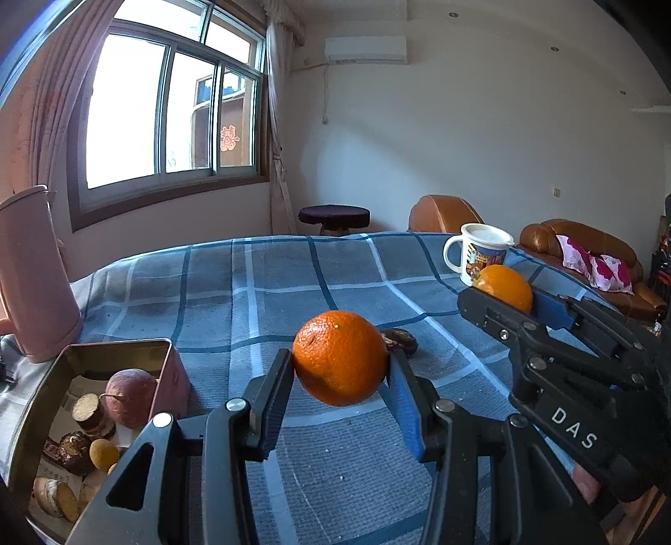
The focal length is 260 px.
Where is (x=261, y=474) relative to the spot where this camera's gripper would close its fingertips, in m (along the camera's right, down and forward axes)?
(-0.050, 0.088, 0.002)

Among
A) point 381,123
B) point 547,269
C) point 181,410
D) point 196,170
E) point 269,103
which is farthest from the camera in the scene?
point 381,123

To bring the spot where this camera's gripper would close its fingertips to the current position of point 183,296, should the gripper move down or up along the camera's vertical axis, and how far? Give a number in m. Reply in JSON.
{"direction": "up", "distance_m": 0.025}

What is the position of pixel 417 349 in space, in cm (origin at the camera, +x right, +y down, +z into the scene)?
(8.5, 6.4, 26.1)

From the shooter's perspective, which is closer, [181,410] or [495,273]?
[495,273]

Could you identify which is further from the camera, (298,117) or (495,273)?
(298,117)

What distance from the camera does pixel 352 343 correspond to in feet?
0.355

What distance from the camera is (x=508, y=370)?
0.727 ft

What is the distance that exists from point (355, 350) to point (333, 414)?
0.108 m

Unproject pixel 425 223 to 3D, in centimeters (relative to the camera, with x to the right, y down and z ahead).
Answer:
(55.9, -42.0, 155.6)

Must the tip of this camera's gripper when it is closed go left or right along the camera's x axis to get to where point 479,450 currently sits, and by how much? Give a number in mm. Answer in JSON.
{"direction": "right", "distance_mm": 45}

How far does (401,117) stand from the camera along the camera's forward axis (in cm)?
203.1

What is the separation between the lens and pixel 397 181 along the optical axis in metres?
2.329

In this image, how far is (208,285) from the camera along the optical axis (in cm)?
34.2

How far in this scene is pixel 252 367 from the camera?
0.228 meters

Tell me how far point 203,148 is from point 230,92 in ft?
2.050

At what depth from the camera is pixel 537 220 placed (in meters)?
2.123

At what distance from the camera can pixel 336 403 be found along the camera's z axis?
0.109m

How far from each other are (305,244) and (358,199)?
7.377 ft

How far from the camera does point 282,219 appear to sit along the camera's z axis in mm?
2428

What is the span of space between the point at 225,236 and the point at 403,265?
1.654 m

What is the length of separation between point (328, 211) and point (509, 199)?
187.6cm

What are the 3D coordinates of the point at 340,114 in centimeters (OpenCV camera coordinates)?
(2.8, -172.2, 212.6)

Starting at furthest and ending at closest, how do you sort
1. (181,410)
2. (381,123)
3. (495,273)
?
(381,123)
(181,410)
(495,273)

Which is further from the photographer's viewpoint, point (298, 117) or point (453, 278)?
point (298, 117)

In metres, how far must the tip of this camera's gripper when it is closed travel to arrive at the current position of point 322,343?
0.025

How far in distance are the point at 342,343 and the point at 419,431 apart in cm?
5.0
